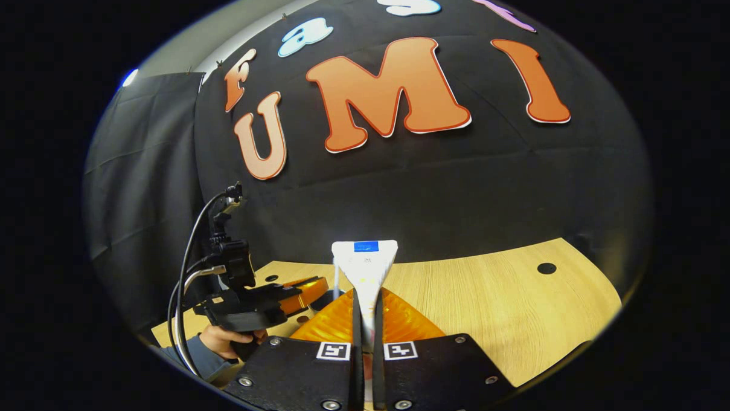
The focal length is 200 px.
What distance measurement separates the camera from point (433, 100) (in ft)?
1.117

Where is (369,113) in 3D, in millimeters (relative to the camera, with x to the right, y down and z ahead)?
(11, -246, 407)

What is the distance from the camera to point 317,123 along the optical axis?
46.8cm

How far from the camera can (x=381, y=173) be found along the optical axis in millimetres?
465

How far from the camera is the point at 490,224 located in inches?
16.25

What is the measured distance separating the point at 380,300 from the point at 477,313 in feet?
0.963

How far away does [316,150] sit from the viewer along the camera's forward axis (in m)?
0.503

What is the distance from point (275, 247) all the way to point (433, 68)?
0.878 m

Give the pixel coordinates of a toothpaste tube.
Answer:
(365, 262)

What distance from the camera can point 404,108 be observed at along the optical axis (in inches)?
14.72

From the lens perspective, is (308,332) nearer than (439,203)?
Yes

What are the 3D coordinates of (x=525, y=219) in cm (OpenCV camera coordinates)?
(41.4, 4.0, 36.7)

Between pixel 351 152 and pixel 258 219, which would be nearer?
pixel 351 152

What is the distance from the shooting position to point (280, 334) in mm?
293

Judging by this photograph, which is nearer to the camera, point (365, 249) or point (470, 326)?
point (365, 249)

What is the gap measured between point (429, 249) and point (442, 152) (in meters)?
0.299

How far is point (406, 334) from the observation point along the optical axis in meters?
0.076

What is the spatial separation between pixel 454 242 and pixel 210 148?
3.498ft
